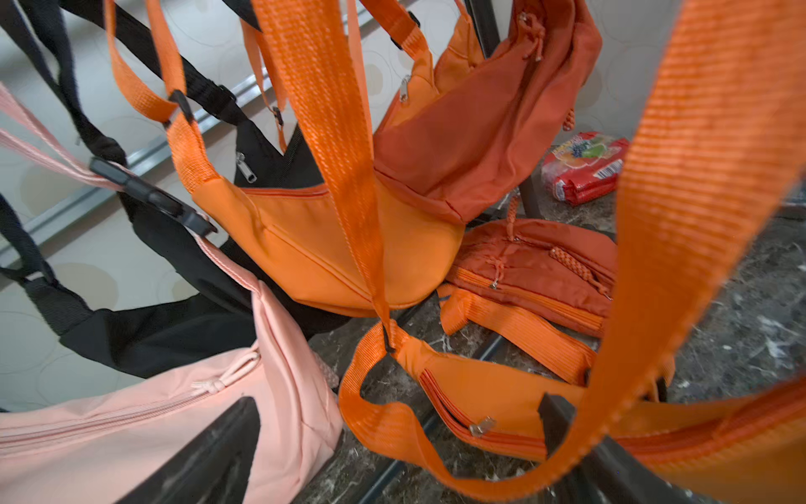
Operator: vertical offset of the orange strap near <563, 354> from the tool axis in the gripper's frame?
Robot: 16.4 centimetres down.
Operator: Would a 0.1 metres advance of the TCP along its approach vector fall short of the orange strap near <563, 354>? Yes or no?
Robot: Yes.
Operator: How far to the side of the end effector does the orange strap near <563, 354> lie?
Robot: 19.5 centimetres right.
